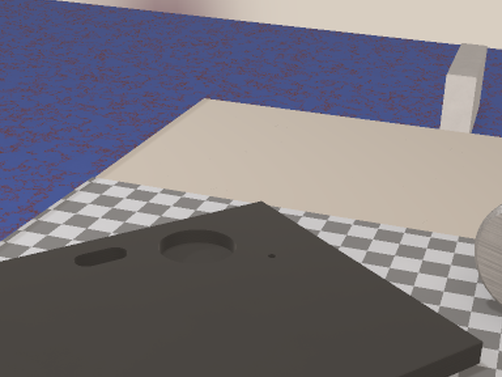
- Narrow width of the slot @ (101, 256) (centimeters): 1.7 centimetres
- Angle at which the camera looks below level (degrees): 23°
